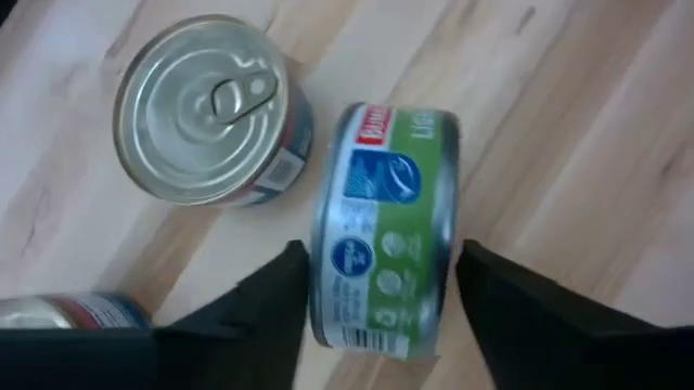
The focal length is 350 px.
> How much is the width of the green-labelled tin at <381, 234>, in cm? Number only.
3.5
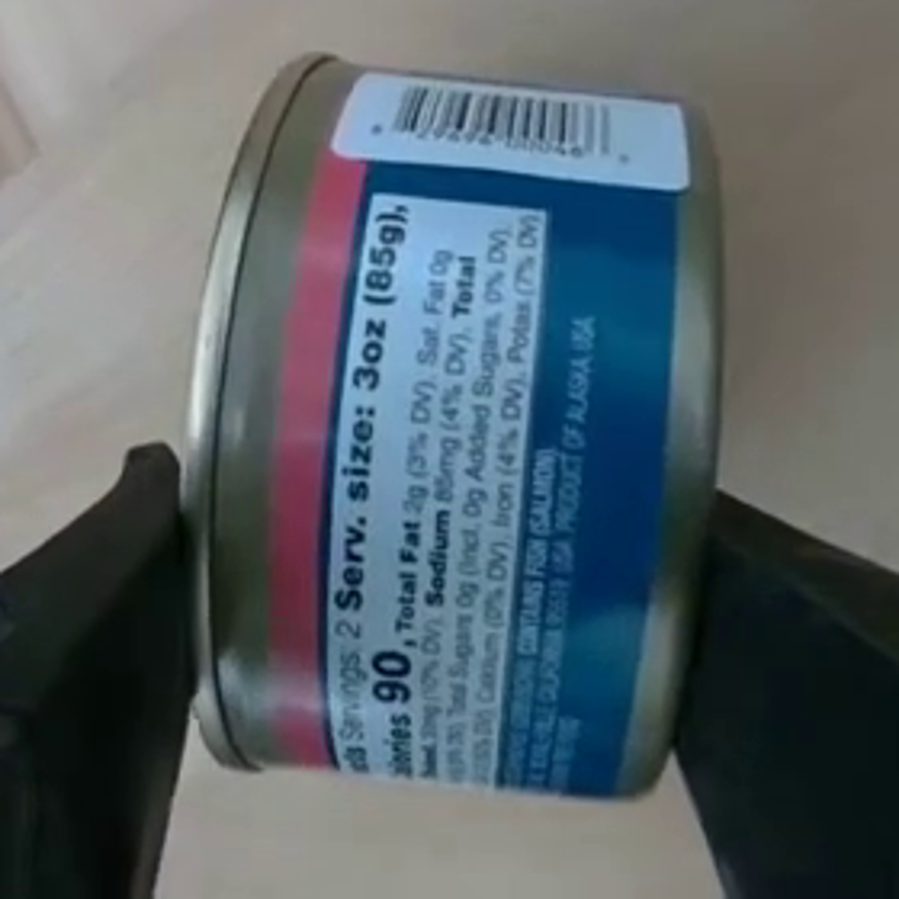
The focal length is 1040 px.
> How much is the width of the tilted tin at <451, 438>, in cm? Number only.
4.3
